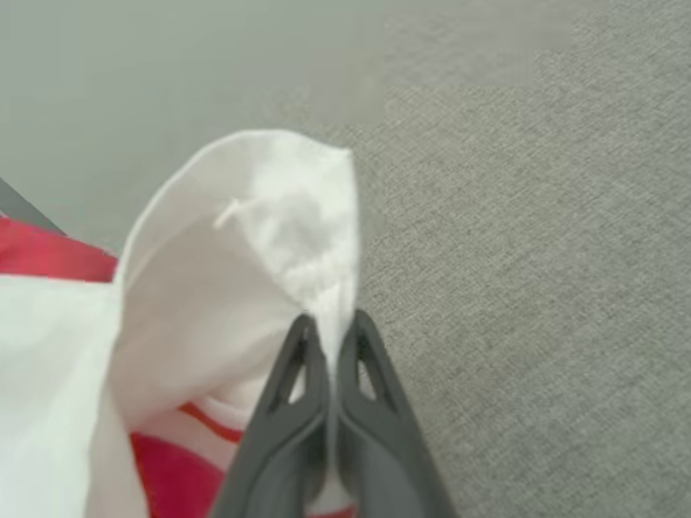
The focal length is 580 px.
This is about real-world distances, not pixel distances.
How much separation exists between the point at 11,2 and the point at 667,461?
0.64 meters

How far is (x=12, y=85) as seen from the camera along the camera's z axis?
0.57 m

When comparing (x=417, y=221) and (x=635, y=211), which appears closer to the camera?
(x=635, y=211)

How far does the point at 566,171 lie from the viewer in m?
0.20

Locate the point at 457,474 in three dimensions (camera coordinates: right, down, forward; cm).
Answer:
(2.8, 5.4, 14.5)

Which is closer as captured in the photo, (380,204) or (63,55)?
(380,204)

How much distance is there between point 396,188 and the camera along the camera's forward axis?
22.8cm

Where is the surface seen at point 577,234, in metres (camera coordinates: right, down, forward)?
(0.069, -0.007, 0.177)

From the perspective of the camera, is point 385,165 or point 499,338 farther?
point 385,165

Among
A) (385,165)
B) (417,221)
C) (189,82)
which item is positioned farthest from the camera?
(189,82)

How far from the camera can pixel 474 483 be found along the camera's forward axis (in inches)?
5.58

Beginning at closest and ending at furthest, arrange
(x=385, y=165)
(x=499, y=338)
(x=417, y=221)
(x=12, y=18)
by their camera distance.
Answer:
(x=499, y=338) → (x=417, y=221) → (x=385, y=165) → (x=12, y=18)

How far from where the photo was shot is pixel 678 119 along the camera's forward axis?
19.1cm

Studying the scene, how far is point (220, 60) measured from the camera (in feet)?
2.10

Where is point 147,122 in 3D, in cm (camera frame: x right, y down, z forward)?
(-22.3, -15.4, 64.1)

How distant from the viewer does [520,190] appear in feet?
0.65

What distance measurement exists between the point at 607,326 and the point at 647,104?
0.09 meters

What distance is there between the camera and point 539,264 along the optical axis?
0.575 ft

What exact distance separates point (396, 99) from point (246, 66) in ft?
1.40

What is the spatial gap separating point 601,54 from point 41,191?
1.966ft

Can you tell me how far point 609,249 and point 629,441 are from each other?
0.06 metres

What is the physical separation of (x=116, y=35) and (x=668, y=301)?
1.935 ft

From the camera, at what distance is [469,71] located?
26.3cm
